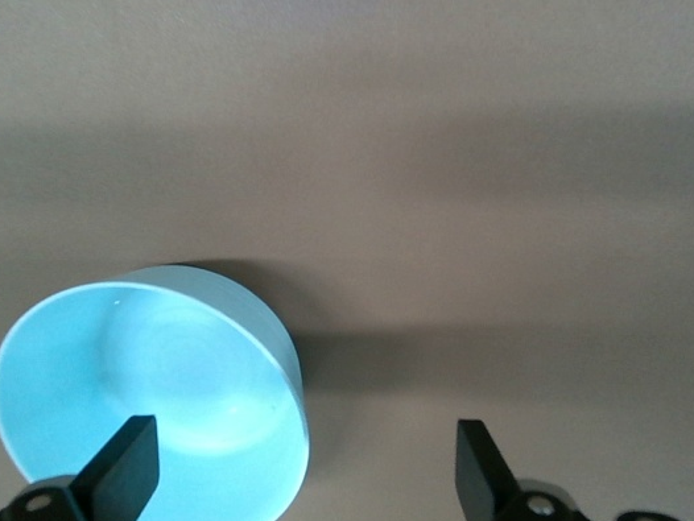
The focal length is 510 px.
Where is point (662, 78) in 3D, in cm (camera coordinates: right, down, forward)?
(10.5, -6.1, 16.7)

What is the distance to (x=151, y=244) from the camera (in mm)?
208

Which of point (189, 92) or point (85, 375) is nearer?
point (189, 92)

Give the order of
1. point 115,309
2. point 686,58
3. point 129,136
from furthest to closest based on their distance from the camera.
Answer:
point 115,309
point 129,136
point 686,58

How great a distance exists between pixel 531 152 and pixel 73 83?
0.17 meters

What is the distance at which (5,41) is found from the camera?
0.606 ft

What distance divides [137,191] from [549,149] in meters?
0.16

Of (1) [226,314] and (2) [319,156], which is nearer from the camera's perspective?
(1) [226,314]

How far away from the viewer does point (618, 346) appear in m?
0.20

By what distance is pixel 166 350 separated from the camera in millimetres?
224

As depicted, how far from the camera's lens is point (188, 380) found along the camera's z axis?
228 millimetres

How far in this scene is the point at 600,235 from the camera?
0.19 metres

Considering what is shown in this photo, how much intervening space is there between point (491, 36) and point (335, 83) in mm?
55

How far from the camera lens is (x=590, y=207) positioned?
0.18 m

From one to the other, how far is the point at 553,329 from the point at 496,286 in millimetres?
29

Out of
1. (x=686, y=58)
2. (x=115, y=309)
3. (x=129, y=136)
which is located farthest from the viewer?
(x=115, y=309)

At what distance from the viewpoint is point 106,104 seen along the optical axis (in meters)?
0.19

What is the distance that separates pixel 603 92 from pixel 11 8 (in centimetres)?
21.2

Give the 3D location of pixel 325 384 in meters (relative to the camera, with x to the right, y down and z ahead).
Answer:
(-0.009, 0.054, 0.224)

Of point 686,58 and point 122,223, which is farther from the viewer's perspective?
point 122,223

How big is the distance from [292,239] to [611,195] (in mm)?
119

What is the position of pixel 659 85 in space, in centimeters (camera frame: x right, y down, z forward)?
(10.4, -5.9, 16.7)

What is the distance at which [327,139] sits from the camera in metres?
0.19
